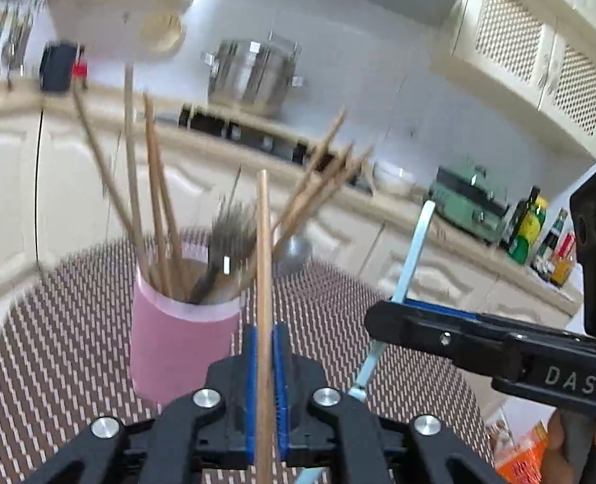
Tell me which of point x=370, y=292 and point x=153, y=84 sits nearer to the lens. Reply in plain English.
Point x=370, y=292, by the look of it.
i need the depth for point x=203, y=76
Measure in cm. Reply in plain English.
127.0 centimeters from the camera.
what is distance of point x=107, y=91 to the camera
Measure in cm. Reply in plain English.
Looks like 129.5 centimeters.
